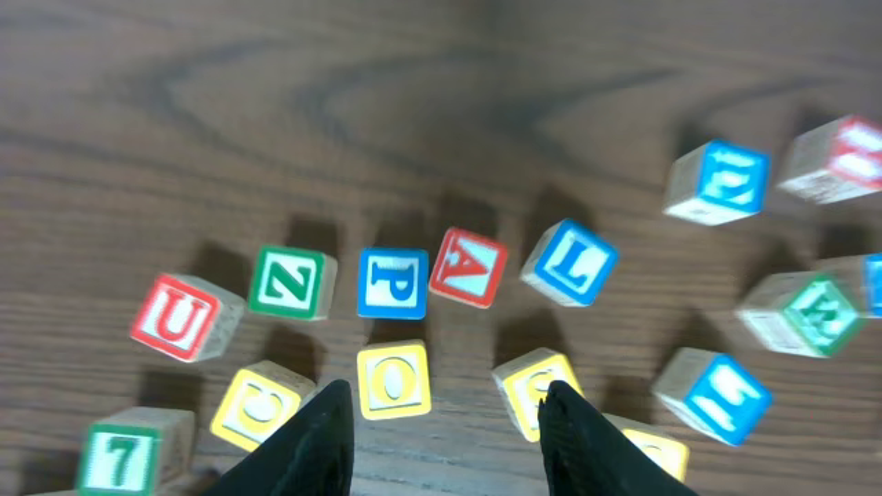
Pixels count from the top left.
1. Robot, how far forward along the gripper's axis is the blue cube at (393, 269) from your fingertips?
10.5 cm.
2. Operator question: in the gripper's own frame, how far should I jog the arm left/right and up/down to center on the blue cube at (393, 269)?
2.2 cm to the left and 2.4 cm down.
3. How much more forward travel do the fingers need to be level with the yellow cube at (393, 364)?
8.2 cm.
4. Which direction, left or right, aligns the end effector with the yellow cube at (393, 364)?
Left.
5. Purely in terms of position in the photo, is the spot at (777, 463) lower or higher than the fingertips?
Lower.
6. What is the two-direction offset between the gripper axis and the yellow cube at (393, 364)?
2.1 cm to the left and 5.9 cm down.
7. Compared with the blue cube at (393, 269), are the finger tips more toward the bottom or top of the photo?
Bottom.
